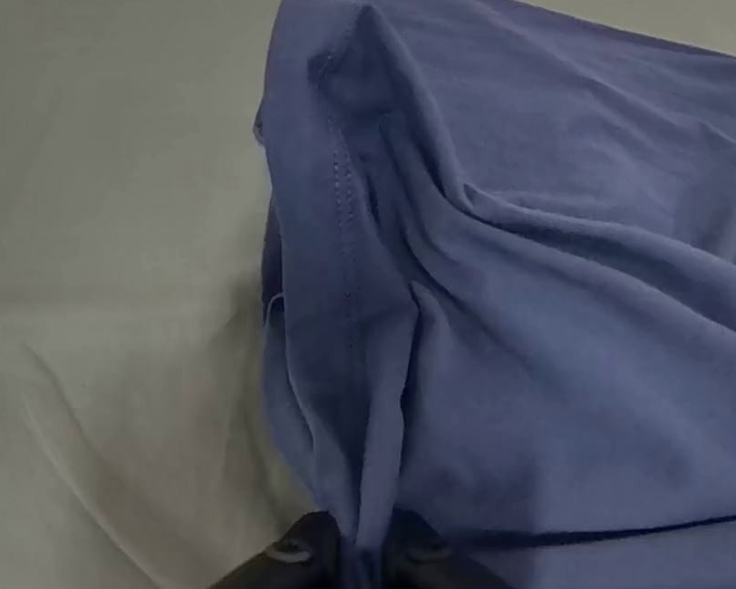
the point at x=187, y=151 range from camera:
170 millimeters
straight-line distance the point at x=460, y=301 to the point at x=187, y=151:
106 millimeters
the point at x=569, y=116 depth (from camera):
206 millimeters
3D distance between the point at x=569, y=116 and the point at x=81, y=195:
197 millimeters
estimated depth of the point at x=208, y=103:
184 millimeters
